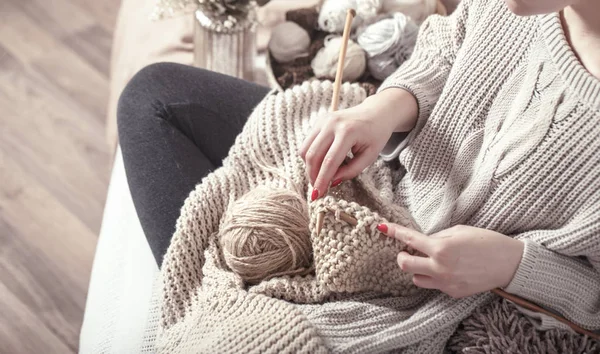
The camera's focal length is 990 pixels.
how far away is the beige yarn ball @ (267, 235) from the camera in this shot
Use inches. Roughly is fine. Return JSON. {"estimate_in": 43}
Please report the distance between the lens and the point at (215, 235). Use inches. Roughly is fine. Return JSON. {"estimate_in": 46}
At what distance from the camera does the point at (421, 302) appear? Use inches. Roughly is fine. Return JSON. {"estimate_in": 43}
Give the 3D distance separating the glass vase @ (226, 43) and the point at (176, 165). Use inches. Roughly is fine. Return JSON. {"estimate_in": 16}
